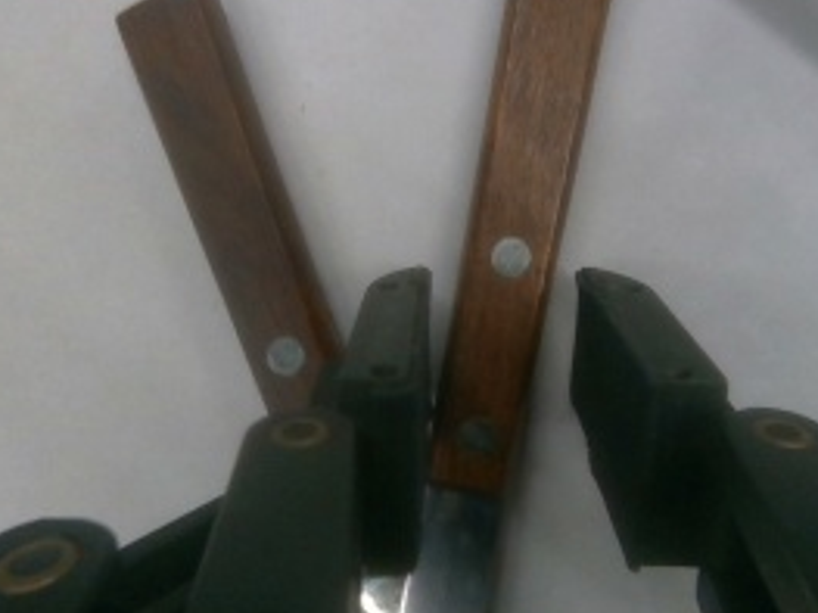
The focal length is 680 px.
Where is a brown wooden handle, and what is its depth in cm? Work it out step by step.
Location: (172, 26)
Opposite edges: (192, 213), (282, 180)
Size in pixels = sqrt((282 - 192)^2 + (213 - 180)^2) = 96 px
Physical size ≈ 1.5 cm
Depth = focal length * physical size / size in pixels = 680 * 1.5 / 96 = 10.6 cm
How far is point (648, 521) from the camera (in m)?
0.071
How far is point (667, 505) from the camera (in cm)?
7.1
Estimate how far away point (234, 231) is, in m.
0.106
